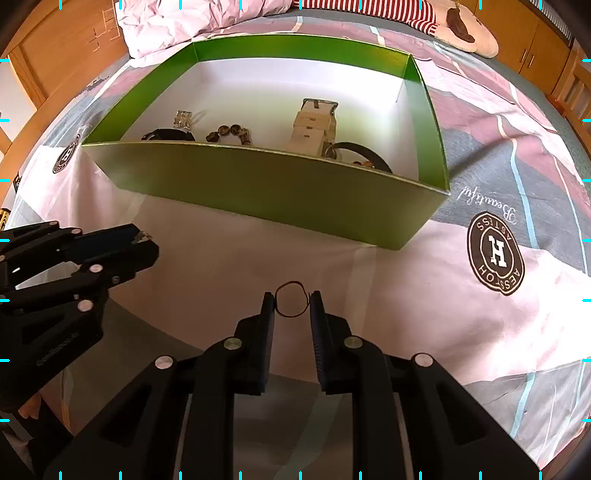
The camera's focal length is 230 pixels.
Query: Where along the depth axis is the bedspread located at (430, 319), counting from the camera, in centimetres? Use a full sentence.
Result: The depth of the bedspread located at (430, 319) is 13.7 centimetres.
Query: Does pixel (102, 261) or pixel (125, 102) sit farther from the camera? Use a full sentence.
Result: Comparing pixel (102, 261) with pixel (125, 102), the object at greater depth is pixel (125, 102).
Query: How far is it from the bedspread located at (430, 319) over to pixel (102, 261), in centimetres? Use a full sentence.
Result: The bedspread located at (430, 319) and pixel (102, 261) sit about 20.6 centimetres from each other.
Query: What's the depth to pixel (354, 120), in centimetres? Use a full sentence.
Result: Pixel (354, 120) sits 21.7 centimetres from the camera.
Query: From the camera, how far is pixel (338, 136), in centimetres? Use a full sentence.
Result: The z-distance from the camera to pixel (338, 136) is 20.6 centimetres.
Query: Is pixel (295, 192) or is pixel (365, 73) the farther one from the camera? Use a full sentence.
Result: From the camera's viewpoint, the farther of pixel (295, 192) and pixel (365, 73) is pixel (365, 73).
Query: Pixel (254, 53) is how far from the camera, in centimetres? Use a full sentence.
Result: Measured from the camera, pixel (254, 53) is 21.5 centimetres away.
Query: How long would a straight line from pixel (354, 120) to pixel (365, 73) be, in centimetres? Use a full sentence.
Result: Taking depth into account, pixel (354, 120) and pixel (365, 73) are 7.1 centimetres apart.
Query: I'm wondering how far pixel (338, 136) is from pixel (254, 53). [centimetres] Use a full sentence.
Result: The 3D distance between pixel (254, 53) and pixel (338, 136) comes to 16.1 centimetres.
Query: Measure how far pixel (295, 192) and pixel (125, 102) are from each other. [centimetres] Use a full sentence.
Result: The estimated distance from pixel (125, 102) to pixel (295, 192) is 20.9 centimetres.
